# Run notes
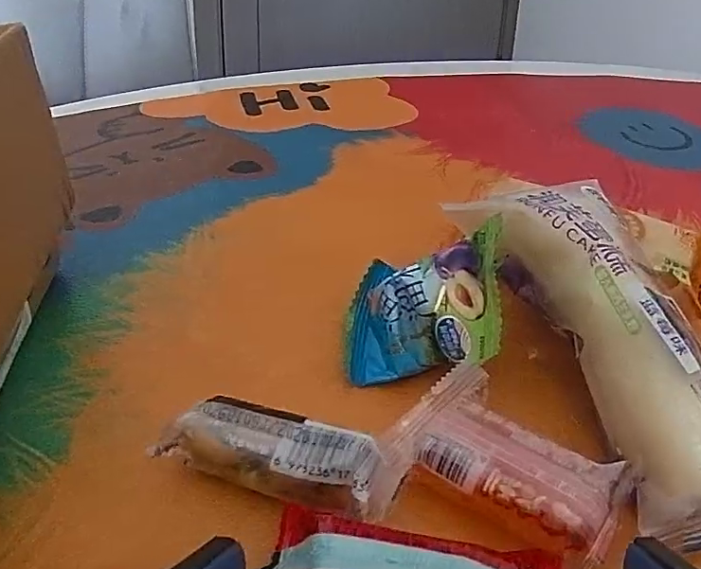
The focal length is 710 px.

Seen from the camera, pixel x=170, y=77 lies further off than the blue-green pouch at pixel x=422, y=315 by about 610 millimetres.
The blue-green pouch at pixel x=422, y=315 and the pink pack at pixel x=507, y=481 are 62 millimetres apart.
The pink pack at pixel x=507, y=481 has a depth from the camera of 156 millimetres.
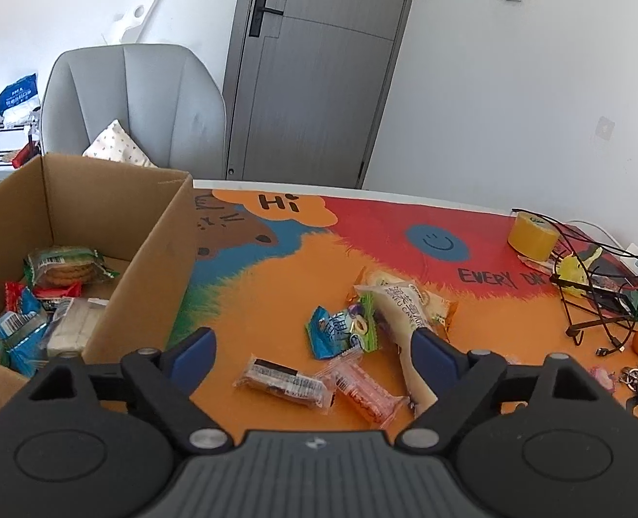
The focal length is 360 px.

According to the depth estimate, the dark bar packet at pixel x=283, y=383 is 225 millimetres from the camera.
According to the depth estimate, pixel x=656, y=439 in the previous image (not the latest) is 158 millimetres from the camera.
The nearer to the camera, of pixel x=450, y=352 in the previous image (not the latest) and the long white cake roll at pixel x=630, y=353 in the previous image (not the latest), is the long white cake roll at pixel x=630, y=353 in the previous image (not the latest).
